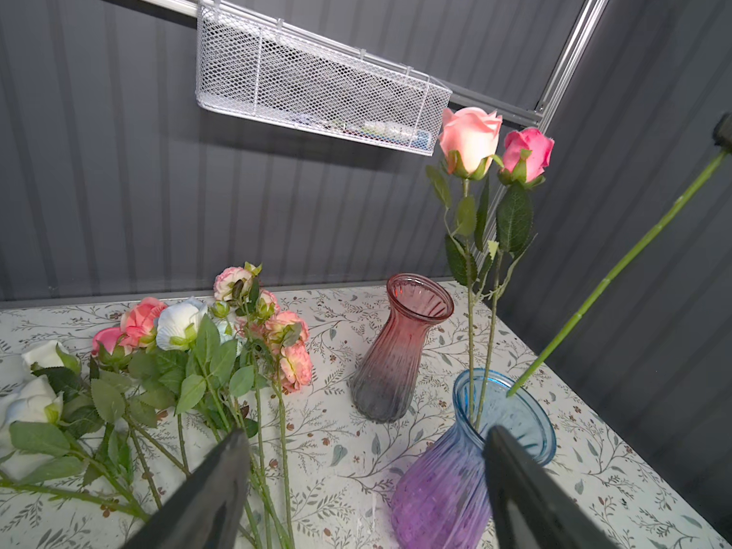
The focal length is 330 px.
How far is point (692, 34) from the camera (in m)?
0.59
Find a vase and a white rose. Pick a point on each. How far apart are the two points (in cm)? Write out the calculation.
Vase: pixel (383, 382), depth ≈ 48.5 cm
White rose: pixel (183, 314), depth ≈ 45.9 cm
Offset across the image ≈ 30.0 cm
Depth offset = 48.5 − 45.9 = 2.6 cm
Straight-line distance = √(offset across the image² + depth offset²) = √(30.0² + 2.6²) = 30.1 cm
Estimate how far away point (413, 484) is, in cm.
38.0
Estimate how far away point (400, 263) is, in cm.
91.0
